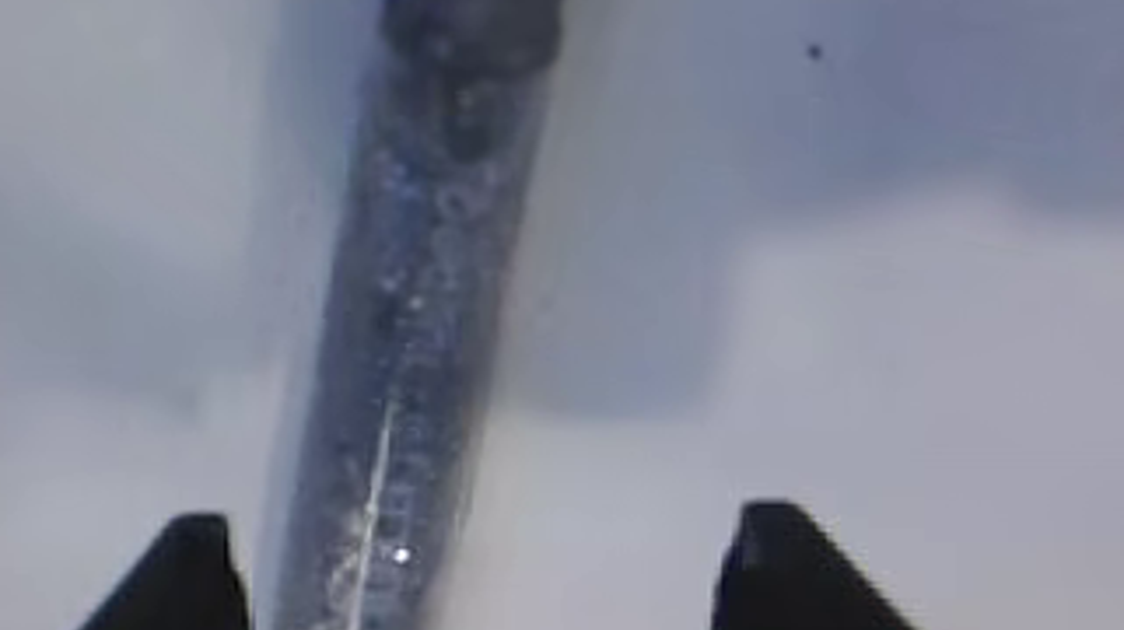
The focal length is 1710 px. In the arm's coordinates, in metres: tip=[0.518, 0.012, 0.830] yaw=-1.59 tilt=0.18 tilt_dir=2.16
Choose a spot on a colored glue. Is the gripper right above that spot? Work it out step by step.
Colored glue: at (425, 351)
Where the gripper would land: (512, 311)
Offset right in the image ≈ -0.008 m
Offset up in the image ≈ -0.004 m
Image right, in the arm's axes = (cos(yaw), sin(yaw)) = (cos(-1.59), sin(-1.59)) = (-0.019, -1.000)
Image up, in the arm's axes = (-sin(yaw), cos(yaw)) = (1.000, -0.019)
Move = offset right · image right + offset up · image up = -0.008 · (-0.019, -1.000) + (-0.004) · (1.000, -0.019) = (-0.004, 0.008) m
Target = tip + move = (0.518, 0.012) + (-0.004, 0.008) = (0.514, 0.020) m
Distance to move = √((-0.004)² + 0.008²) = 0.009 m
Lined up (within 0.02 m)? 0.009 < 0.02, so yes
